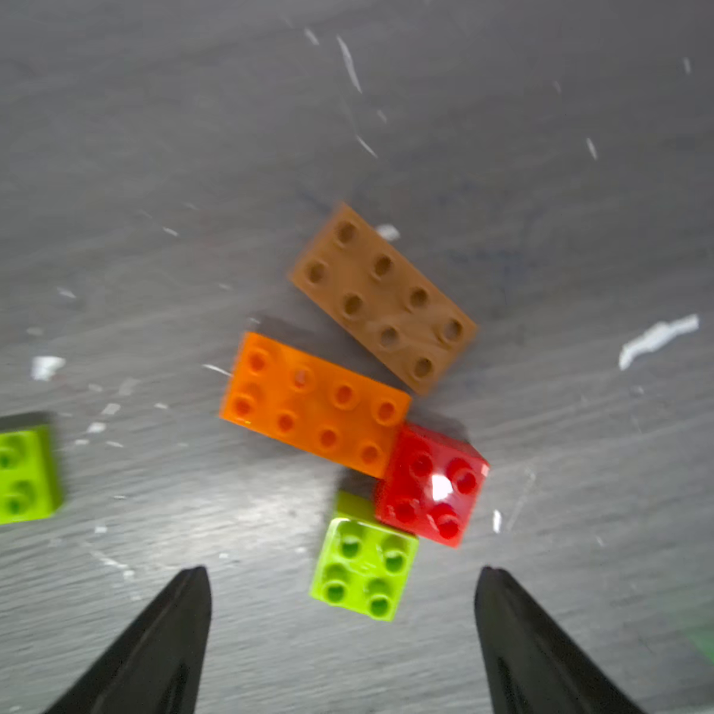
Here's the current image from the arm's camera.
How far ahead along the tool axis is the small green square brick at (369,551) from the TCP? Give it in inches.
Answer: Roughly 1.4 in ahead of the tips.
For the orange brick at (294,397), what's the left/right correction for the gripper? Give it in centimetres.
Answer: Something like 2.3 cm left.
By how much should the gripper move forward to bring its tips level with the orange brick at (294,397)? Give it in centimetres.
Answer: About 5.9 cm along the axis.
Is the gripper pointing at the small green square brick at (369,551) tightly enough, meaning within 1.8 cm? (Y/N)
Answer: N
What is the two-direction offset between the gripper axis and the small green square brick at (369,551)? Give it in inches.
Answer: Move the gripper 0.2 in right and 1.3 in down.
